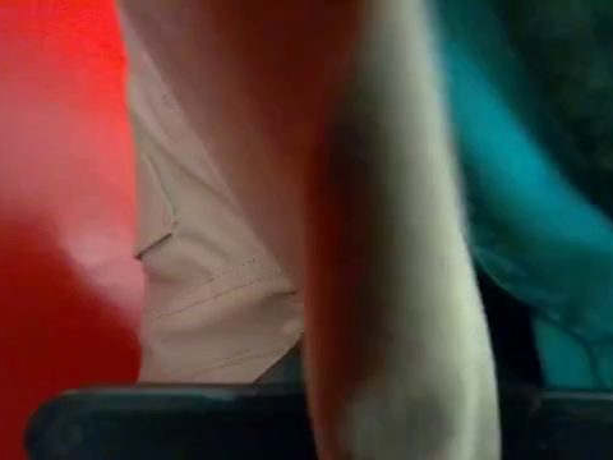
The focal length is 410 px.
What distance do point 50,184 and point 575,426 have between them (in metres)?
0.27

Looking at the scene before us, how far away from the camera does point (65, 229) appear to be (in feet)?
0.78

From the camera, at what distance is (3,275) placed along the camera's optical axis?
0.698 feet

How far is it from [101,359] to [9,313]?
0.05m

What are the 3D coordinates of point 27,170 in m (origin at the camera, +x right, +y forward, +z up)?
(-0.152, 0.232, 0.032)

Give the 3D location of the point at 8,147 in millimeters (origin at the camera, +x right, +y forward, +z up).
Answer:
(-160, 229, 44)

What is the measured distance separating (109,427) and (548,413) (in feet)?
0.13

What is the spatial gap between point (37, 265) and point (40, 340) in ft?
0.13

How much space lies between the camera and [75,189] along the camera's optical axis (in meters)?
0.25

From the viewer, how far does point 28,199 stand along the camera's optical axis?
0.751ft

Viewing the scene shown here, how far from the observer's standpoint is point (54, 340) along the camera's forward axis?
221 mm

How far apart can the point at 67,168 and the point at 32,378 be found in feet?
0.38

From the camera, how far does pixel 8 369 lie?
20.4 centimetres

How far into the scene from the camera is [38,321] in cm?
21.9

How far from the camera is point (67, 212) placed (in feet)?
0.79

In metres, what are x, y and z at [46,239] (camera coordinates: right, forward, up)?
(-0.141, 0.230, -0.005)

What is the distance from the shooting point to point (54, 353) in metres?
0.22

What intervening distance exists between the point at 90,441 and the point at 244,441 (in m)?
0.01
